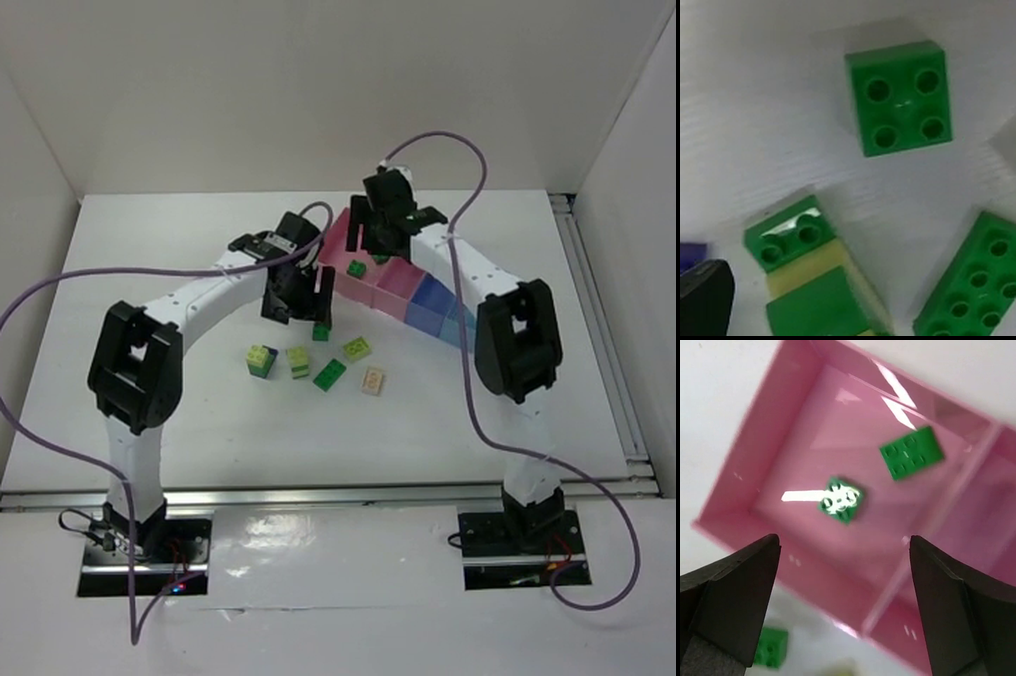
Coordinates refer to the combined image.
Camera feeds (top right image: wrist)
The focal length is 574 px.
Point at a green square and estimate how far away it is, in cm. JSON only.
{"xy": [896, 102], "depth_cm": 18.6}
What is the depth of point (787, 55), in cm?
19.3
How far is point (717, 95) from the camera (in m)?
0.20
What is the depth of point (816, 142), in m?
0.21
